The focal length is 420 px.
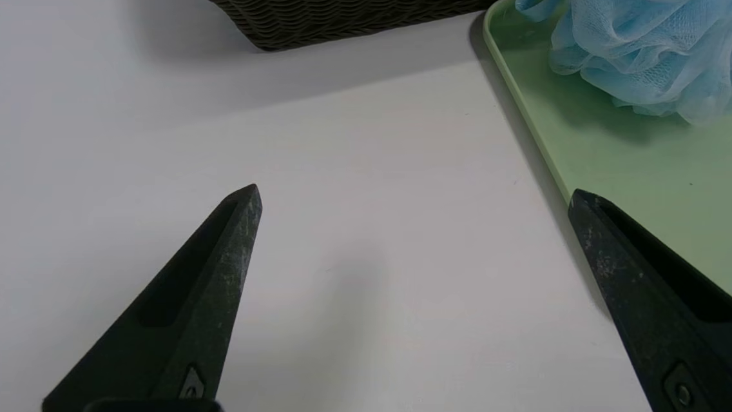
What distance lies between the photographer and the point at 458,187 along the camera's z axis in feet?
0.874

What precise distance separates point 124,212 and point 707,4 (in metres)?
0.349

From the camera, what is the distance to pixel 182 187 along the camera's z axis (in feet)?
0.906

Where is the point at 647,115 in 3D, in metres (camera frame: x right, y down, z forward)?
(0.197, -0.063, 0.281)

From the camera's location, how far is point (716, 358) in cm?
6.5

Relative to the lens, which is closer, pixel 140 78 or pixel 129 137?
pixel 129 137

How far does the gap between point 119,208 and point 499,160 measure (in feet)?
0.819

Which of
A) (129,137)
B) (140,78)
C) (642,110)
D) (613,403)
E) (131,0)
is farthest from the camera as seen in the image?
(131,0)

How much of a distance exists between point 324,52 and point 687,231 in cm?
27.6

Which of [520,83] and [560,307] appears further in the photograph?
[520,83]

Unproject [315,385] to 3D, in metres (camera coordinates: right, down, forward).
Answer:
(-0.027, 0.095, 0.220)

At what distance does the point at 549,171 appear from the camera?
0.883 ft

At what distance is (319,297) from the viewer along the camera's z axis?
240 millimetres

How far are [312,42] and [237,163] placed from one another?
0.375 ft

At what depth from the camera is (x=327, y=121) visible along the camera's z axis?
29.3 cm

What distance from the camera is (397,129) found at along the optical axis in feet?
0.945

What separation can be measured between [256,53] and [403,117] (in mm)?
127

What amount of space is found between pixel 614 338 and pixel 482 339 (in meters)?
0.073

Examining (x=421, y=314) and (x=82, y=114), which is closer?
(x=421, y=314)

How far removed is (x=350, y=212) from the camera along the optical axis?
0.861ft

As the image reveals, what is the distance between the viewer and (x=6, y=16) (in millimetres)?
353

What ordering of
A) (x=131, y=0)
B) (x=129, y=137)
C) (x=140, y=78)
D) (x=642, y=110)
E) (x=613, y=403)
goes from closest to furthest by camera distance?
(x=613, y=403) < (x=642, y=110) < (x=129, y=137) < (x=140, y=78) < (x=131, y=0)

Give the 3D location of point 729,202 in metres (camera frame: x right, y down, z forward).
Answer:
(0.230, -0.002, 0.251)
